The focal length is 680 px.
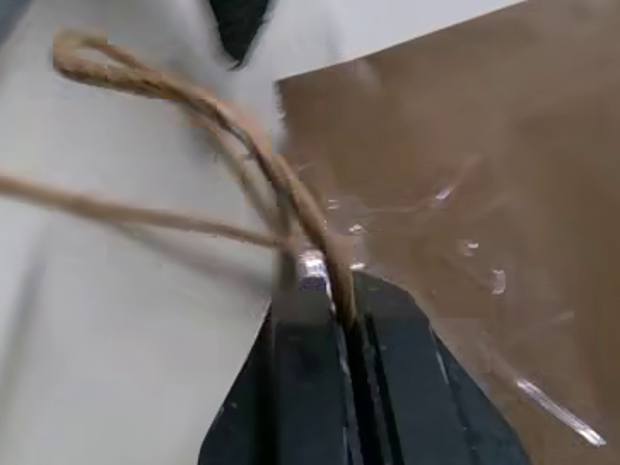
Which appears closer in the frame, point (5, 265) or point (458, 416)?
point (458, 416)

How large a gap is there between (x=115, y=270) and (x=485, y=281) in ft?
0.269

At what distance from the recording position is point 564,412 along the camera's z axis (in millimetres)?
115

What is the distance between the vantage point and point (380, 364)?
72 mm

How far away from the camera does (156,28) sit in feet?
0.743

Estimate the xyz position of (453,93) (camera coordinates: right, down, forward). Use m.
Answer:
(0.033, -0.032, 0.158)

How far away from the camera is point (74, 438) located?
12.4cm

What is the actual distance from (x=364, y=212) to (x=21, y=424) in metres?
0.081

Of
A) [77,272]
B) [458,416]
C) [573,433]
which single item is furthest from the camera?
[77,272]

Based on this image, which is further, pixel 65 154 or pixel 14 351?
pixel 65 154

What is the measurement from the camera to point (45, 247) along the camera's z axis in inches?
5.87

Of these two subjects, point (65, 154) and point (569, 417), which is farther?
point (65, 154)

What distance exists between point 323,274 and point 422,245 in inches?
2.09

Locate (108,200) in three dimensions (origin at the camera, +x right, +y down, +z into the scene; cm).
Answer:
(-5.0, -0.8, 16.7)

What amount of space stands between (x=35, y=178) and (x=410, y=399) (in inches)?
4.84

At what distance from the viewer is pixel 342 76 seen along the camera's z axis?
0.181 m

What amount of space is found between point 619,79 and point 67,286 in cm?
12.7

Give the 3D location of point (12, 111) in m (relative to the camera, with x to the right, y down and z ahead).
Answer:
(-0.076, -0.031, 0.169)

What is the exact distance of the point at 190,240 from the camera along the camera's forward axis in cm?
17.3

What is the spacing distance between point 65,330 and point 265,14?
0.098m

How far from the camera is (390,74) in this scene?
0.554 ft

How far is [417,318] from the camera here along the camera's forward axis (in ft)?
0.258

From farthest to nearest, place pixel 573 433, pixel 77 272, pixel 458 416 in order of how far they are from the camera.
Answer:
pixel 77 272 → pixel 573 433 → pixel 458 416
